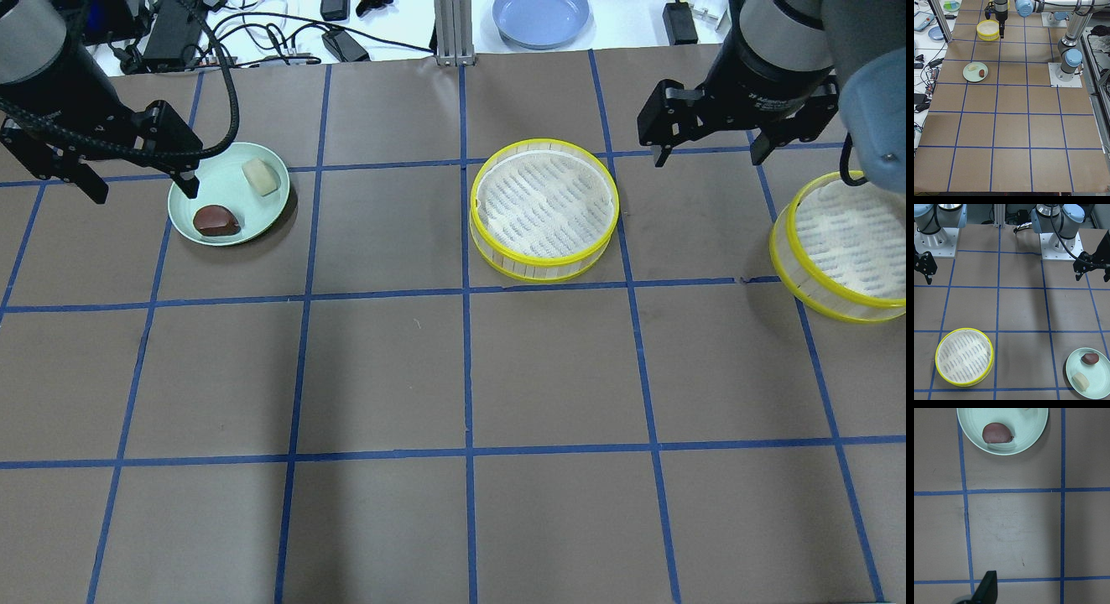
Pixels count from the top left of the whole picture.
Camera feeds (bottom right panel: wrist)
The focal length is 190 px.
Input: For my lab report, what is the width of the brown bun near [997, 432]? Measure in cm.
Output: Around 4.2 cm across.
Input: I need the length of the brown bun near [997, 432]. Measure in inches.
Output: About 2.4 in.
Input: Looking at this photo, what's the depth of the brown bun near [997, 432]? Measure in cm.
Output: The depth is 40.5 cm.
